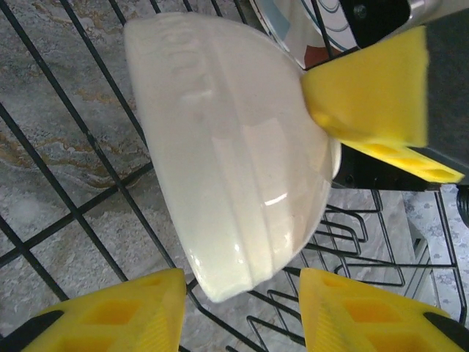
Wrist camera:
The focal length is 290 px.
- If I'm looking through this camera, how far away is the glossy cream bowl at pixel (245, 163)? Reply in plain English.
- The glossy cream bowl at pixel (245, 163) appears at a camera distance of 3.0 inches.
